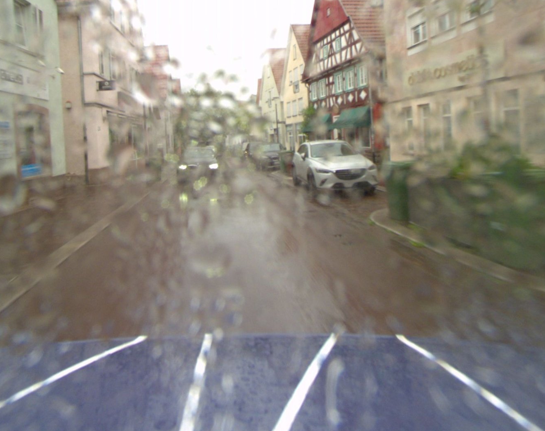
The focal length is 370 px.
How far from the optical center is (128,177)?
1778cm

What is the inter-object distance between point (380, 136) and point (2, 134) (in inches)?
697

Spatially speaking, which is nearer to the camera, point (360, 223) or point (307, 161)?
point (360, 223)

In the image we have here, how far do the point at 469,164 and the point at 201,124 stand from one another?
60577 mm

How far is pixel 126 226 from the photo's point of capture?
7598mm

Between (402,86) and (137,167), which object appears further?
(137,167)

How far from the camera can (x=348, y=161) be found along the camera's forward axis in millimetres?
10860

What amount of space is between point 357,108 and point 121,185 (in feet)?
47.0

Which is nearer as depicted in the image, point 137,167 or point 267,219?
point 267,219

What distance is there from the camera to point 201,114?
211 feet

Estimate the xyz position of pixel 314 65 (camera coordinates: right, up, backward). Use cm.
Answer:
(298, 1095, -2683)

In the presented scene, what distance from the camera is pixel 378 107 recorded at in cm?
2025

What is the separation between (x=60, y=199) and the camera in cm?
1066

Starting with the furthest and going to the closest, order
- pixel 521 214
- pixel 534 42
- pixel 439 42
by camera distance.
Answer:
pixel 439 42 → pixel 534 42 → pixel 521 214

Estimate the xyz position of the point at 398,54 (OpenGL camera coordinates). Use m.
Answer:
(5.01, 6.53, -15.25)

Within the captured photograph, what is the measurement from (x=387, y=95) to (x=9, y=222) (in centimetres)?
1840

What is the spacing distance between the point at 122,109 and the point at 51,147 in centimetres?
829

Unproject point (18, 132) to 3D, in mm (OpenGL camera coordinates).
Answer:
(-6892, 2139, -8917)

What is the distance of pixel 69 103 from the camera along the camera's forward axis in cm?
1347

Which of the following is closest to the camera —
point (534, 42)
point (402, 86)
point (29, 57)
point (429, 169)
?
point (429, 169)

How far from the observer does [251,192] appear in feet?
42.1

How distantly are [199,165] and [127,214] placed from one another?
6.54m

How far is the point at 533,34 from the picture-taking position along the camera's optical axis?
951 cm
